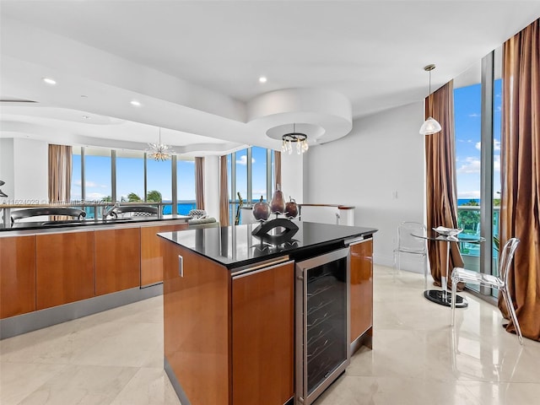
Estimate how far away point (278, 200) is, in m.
1.884
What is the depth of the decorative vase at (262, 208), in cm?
181.9
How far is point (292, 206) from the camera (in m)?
1.970
